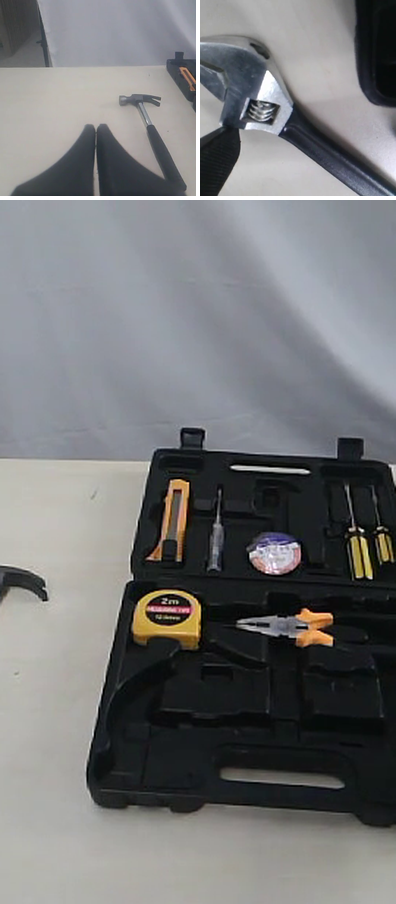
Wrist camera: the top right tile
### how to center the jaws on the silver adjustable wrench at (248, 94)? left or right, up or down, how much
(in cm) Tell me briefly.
Slide 3.6 centimeters left and 3.7 centimeters up.

